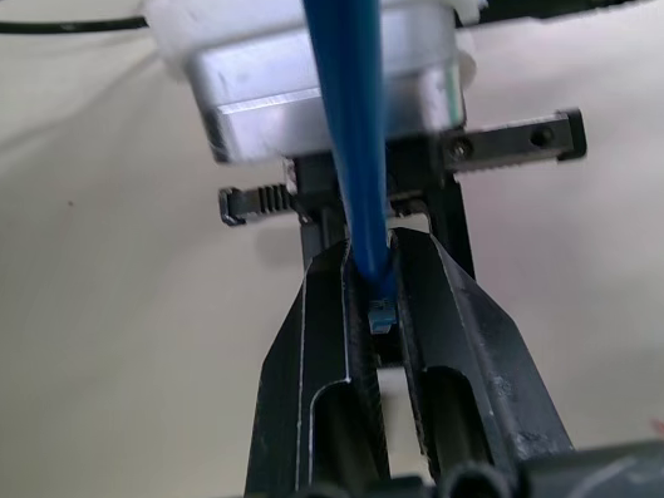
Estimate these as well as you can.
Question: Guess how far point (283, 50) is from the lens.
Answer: Roughly 81 mm from the viewpoint.

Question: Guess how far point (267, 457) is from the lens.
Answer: Roughly 61 mm from the viewpoint.

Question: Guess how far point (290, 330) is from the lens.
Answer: Roughly 75 mm from the viewpoint.

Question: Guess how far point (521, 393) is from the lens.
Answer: Roughly 62 mm from the viewpoint.

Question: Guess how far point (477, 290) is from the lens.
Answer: Roughly 75 mm from the viewpoint.

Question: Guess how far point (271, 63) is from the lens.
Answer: Roughly 83 mm from the viewpoint.

